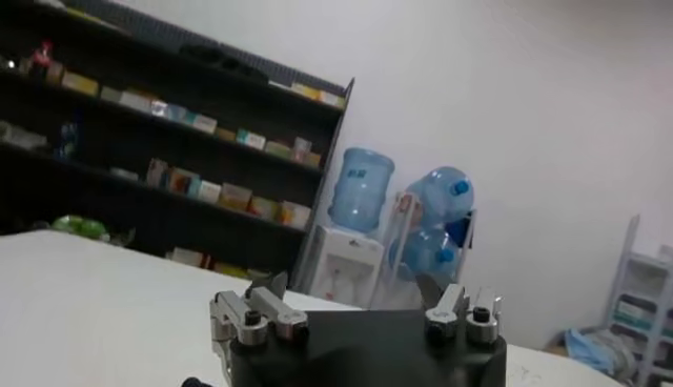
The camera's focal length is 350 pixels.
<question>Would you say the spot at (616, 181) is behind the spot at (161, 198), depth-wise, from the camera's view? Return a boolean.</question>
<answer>true</answer>
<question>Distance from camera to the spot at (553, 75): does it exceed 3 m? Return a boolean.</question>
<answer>false</answer>
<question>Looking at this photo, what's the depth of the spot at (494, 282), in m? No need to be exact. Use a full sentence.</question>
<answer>The spot at (494, 282) lies at roughly 2.1 m from the camera.</answer>
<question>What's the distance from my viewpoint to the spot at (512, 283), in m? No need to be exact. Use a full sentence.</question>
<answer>The distance between the camera and the spot at (512, 283) comes out to 2.2 m.</answer>
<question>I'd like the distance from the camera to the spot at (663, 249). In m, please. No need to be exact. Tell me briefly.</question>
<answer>The depth at the spot at (663, 249) is 2.3 m.</answer>
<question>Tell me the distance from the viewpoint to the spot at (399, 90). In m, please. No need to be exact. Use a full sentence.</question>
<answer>In this image, the depth of the spot at (399, 90) is roughly 2.0 m.</answer>
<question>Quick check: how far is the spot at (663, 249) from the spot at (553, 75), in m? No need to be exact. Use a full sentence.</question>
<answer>In the real scene, the spot at (663, 249) and the spot at (553, 75) are separated by 1.4 m, point to point.</answer>
